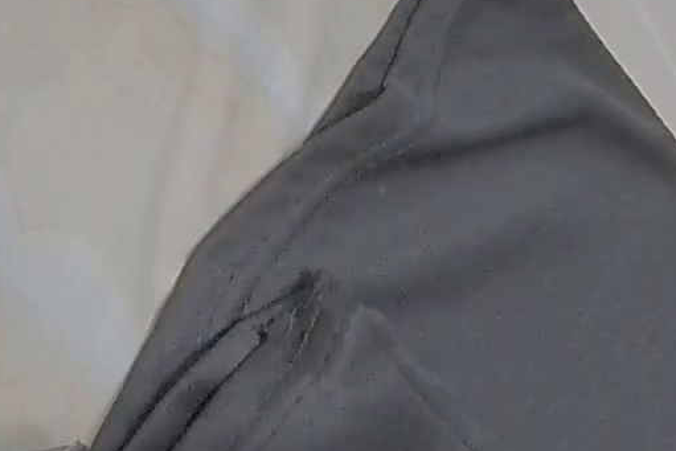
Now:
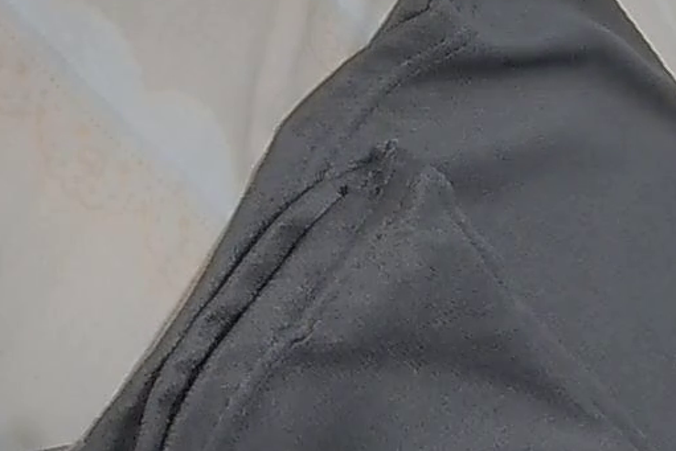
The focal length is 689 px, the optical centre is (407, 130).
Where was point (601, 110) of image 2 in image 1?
[583, 180]
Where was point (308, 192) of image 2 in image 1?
[220, 339]
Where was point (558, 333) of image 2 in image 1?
[524, 449]
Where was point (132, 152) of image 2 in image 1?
[4, 310]
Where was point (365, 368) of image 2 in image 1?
out of view
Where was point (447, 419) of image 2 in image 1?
out of view
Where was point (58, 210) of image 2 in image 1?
out of view
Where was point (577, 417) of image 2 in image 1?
out of view
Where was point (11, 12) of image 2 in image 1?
out of view
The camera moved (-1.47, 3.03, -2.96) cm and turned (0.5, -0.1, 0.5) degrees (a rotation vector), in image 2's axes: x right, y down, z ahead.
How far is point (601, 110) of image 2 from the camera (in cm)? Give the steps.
Same point in image 1: (583, 180)
Lens distortion: small
With the camera's turn undone = (583, 180) rotated by (-0.5, 0.1, -0.5) degrees = (585, 185)
Parallax in y = 185 - 110 = 75 px
Pixels from centre = 185 - 130 = 55 px
Depth = (focal length * move down - pixels from centre * move ahead) / parallax = (689 * 3.03 - 55 * (-2.96)) / 75 = (2087.67 - (-162.8)) / 75 = 2250.47 / 75 = 30.0 cm
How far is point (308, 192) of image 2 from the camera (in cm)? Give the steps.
Same point in image 1: (220, 339)
Lens distortion: too large to triangulate
Depth by eye: about 17.1 cm
